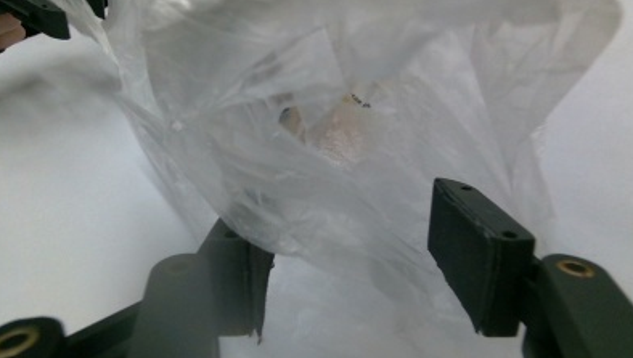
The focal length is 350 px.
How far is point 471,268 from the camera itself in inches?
3.05

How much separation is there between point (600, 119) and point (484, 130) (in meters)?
0.07

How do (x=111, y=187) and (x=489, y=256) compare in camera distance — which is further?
(x=111, y=187)

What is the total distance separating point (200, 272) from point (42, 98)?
371 mm

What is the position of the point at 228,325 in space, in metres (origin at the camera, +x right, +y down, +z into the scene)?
(-0.019, 0.032, 0.076)

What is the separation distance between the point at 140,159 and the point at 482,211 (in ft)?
0.76

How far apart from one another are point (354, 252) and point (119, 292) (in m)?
0.12

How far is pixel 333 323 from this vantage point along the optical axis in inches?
5.60

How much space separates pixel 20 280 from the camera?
0.20m

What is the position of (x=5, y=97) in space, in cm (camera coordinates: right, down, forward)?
(-30.9, -8.2, 35.2)

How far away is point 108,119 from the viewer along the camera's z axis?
0.942 feet

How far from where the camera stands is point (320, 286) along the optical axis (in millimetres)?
161

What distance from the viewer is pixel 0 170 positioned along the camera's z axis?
0.881 feet

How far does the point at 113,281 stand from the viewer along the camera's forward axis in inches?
7.19

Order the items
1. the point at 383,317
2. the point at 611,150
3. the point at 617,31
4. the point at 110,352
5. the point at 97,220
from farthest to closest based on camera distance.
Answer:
1. the point at 617,31
2. the point at 97,220
3. the point at 611,150
4. the point at 383,317
5. the point at 110,352

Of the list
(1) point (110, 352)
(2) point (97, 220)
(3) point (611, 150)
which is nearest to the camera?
(1) point (110, 352)

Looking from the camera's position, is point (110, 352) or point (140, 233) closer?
point (110, 352)

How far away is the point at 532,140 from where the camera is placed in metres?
0.19

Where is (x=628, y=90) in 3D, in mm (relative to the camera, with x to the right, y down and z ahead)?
(186, -53, 204)

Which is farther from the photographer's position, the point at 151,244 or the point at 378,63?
the point at 378,63

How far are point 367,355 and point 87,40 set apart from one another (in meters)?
0.46

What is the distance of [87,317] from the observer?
0.17 meters

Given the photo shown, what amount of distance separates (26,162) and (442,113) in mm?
304
